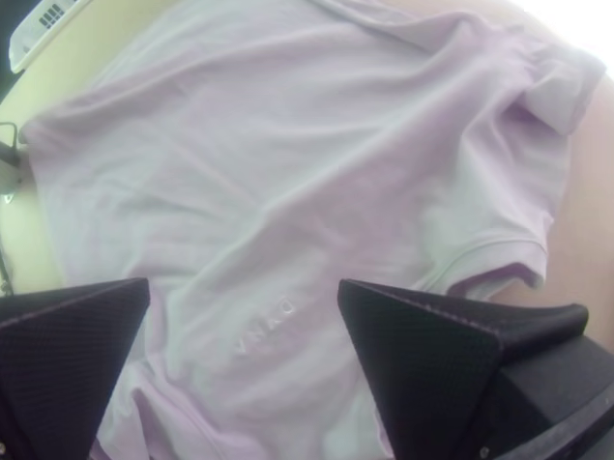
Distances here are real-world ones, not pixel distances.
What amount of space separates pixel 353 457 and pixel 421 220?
0.204 m

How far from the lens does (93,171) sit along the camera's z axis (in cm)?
33.9

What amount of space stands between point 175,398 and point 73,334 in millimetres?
211

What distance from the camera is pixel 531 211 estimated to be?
247 millimetres

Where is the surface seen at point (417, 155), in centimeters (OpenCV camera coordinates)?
(9.8, -6.3, 27.6)

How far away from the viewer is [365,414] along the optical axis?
23.6cm

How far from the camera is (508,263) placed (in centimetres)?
19.2

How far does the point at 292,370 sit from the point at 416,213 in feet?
0.523

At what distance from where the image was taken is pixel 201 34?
360 mm

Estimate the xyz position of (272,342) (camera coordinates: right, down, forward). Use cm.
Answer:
(-2.4, 8.6, 24.2)

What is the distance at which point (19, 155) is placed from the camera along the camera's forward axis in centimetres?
38.3

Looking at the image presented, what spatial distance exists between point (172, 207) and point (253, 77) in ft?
0.533

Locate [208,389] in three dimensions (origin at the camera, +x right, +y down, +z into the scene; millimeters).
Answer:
(-73, 130, 236)

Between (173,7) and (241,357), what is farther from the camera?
(173,7)

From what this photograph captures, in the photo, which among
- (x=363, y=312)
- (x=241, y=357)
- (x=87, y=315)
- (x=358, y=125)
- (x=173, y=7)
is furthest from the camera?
(x=173, y=7)

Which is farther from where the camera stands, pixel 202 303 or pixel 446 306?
pixel 202 303

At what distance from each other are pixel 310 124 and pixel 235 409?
25.8cm

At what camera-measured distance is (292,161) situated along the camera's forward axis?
296mm

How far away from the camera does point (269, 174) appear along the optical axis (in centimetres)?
29.6

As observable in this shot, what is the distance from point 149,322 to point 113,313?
0.763 ft

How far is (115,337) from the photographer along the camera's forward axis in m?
0.081

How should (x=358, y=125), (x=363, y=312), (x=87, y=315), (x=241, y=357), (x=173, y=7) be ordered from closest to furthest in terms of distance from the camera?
1. (x=87, y=315)
2. (x=363, y=312)
3. (x=241, y=357)
4. (x=358, y=125)
5. (x=173, y=7)
